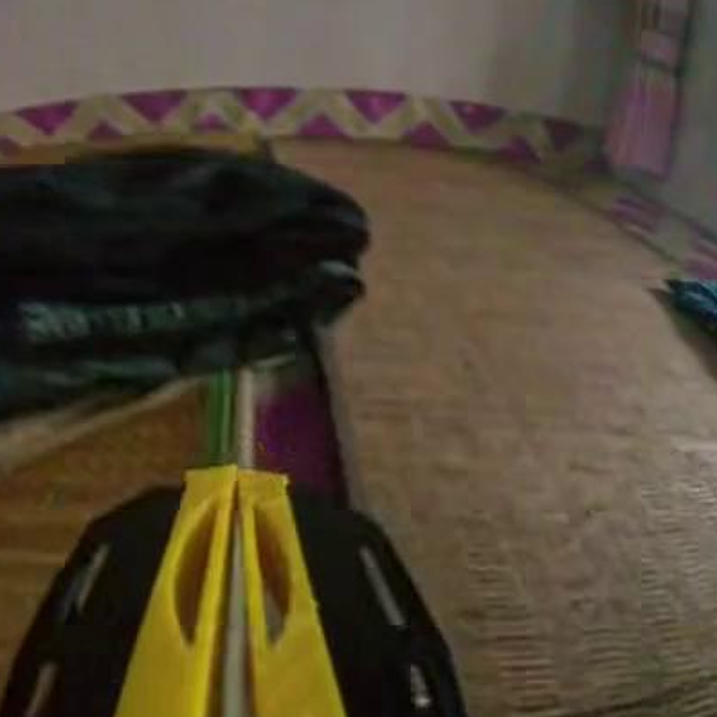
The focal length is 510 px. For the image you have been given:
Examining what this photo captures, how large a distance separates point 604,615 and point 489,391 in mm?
345

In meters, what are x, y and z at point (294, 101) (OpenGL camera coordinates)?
(-0.241, 1.172, -2.190)

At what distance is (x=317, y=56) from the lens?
83.89 inches

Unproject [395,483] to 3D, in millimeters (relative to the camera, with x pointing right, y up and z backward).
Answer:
(42, -131, -533)

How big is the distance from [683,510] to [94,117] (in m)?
2.405

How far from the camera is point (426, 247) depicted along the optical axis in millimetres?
1168

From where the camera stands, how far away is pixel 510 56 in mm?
2359

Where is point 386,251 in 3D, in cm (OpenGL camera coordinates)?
(6.4, 23.1, -110.7)

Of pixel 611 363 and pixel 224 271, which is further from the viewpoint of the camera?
pixel 611 363

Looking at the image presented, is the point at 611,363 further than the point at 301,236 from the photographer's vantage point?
Yes

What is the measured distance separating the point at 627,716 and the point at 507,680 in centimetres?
12.3

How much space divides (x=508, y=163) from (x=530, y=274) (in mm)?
1466

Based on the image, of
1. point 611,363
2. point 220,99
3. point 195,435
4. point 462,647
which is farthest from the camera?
point 220,99

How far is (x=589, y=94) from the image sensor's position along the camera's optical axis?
8.276ft

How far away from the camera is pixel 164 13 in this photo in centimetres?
184.3

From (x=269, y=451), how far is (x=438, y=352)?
333 millimetres

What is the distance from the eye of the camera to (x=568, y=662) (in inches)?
15.09

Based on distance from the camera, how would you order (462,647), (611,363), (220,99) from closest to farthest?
(462,647) < (611,363) < (220,99)

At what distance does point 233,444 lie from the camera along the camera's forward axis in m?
0.528

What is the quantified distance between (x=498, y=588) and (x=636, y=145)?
105.13 inches

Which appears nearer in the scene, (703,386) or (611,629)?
(611,629)

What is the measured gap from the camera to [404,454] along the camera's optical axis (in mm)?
575

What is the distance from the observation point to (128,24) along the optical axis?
1817mm
